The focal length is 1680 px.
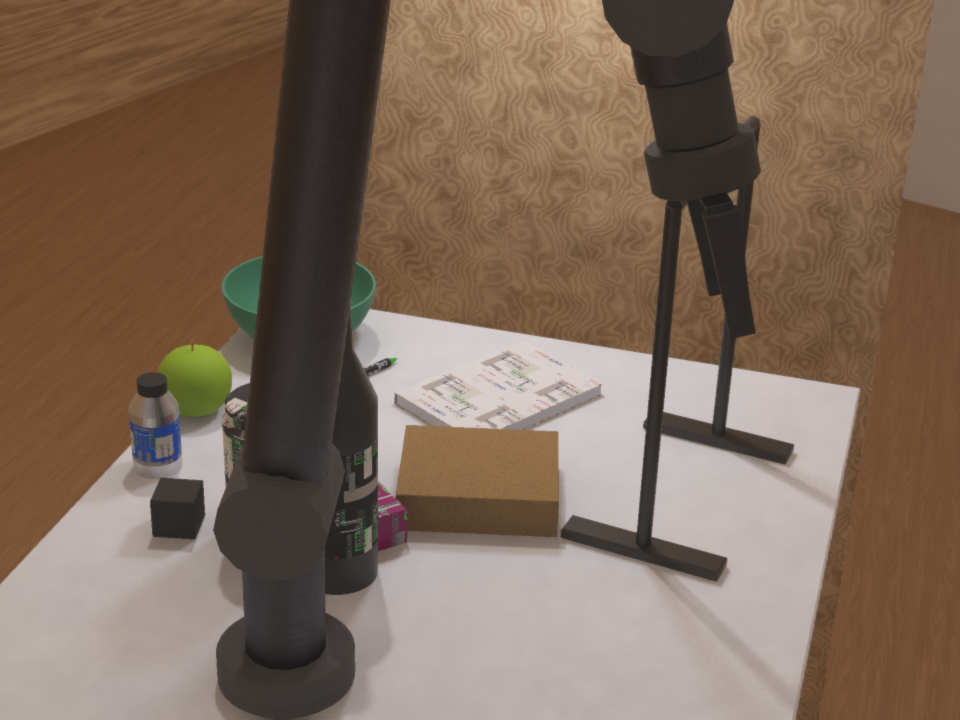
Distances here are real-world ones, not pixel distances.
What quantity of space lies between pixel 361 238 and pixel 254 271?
26.7 centimetres

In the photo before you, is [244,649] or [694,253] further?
[694,253]

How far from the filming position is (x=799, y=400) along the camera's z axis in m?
1.898

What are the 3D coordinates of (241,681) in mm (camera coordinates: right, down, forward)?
(-197, 265, 1388)

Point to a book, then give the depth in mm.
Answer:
(500, 391), 1865 mm

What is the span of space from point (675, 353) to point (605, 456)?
1.479 feet

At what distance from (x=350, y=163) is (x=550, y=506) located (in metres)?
0.543

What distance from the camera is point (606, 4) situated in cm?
112.4

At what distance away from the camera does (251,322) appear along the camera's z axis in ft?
6.246

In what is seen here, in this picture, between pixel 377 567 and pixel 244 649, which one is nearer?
pixel 244 649

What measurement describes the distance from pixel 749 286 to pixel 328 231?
1020 mm

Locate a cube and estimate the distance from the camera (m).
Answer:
[177, 508], 1.606 m

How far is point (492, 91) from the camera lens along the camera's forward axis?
210.6 cm

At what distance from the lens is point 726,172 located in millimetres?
1172

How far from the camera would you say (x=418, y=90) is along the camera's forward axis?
7.003 ft

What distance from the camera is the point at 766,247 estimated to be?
6.875 ft

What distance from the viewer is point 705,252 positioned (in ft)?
4.197

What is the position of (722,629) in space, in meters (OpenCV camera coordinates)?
(0.219, 0.244, 1.523)

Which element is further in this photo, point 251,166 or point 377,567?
point 251,166
